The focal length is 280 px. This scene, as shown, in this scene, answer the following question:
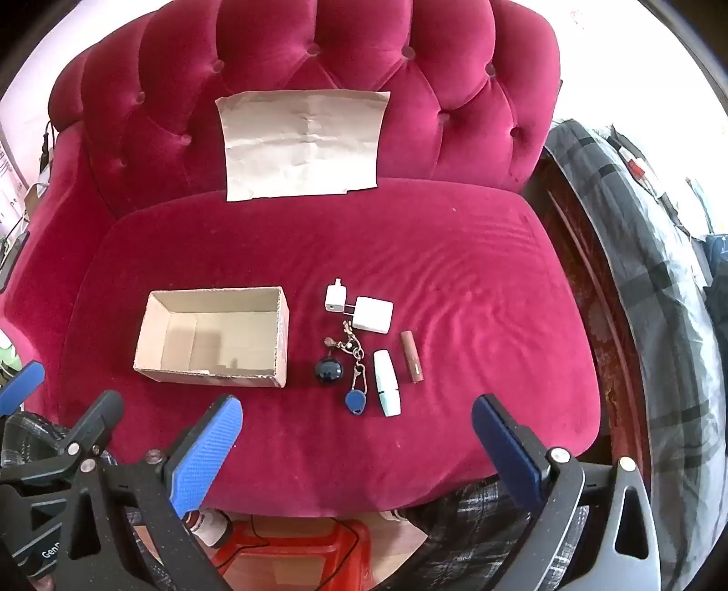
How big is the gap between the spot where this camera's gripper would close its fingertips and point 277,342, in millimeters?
207

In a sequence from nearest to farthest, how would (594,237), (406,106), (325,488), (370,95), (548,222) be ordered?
(325,488)
(370,95)
(406,106)
(594,237)
(548,222)

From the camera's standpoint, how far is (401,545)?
0.552m

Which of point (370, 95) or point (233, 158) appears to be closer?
point (370, 95)

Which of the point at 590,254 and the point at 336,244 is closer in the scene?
the point at 336,244

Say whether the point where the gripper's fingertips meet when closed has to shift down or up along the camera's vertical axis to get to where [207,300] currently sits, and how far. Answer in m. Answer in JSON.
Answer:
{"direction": "up", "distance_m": 0.056}

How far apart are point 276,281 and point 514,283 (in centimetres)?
41.1

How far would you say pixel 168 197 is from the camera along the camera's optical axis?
1.646 ft

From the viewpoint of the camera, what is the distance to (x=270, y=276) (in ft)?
1.388

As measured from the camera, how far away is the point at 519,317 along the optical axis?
1.408 ft

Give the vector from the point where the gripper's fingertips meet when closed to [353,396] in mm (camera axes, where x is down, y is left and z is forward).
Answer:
(69, 10, 222)

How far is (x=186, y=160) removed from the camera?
0.445 meters

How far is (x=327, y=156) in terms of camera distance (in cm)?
48.8

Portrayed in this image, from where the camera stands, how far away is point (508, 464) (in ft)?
0.247

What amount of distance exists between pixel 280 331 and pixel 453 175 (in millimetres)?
506

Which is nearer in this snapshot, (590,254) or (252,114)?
(252,114)

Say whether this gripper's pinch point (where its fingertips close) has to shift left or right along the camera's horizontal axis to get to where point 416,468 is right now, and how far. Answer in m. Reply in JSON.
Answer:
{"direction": "right", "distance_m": 0.073}

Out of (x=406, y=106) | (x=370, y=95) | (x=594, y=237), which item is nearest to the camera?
(x=370, y=95)

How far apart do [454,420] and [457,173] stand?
513 millimetres

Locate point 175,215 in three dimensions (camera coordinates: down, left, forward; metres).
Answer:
(-0.212, 0.394, 0.477)

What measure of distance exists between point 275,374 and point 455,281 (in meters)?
0.316

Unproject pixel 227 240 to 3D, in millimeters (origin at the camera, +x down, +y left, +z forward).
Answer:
(-131, 238, 449)

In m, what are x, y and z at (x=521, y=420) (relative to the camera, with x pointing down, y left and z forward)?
(0.162, -0.246, 0.356)

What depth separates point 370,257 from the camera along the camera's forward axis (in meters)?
0.448

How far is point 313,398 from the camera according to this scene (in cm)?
35.4

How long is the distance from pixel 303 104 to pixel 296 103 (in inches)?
0.51

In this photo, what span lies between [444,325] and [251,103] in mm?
499
